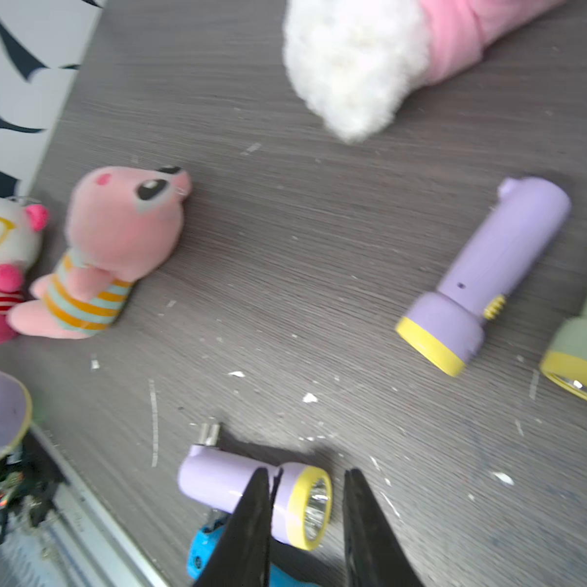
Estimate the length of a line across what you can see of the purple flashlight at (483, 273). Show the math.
Physical size ≈ 11.9 cm
Edge pixels: (423, 356), (551, 182)
Size in the image = √((551 − 423)² + (356 − 182)²) = 216 px
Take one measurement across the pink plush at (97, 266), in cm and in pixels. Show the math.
Physical size ≈ 18.5 cm
Edge pixels: (60, 338), (149, 170)
Size in the image = √((149 − 60)² + (338 − 170)²) = 190 px
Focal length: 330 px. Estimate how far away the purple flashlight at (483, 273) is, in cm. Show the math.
Depth = focal length × physical size ÷ size in the image = 330 × 11.9 ÷ 216 = 18.2 cm
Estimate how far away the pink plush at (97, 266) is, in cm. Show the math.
Depth = focal length × physical size ÷ size in the image = 330 × 18.5 ÷ 190 = 32.1 cm
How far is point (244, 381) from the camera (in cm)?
29.5
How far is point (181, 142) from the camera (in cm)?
40.0
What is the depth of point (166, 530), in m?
0.302
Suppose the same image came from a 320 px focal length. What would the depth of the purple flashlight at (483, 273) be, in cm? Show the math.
Depth = focal length × physical size ÷ size in the image = 320 × 11.9 ÷ 216 = 17.6 cm
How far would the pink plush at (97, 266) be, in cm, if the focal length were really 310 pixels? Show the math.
Depth = focal length × physical size ÷ size in the image = 310 × 18.5 ÷ 190 = 30.2 cm
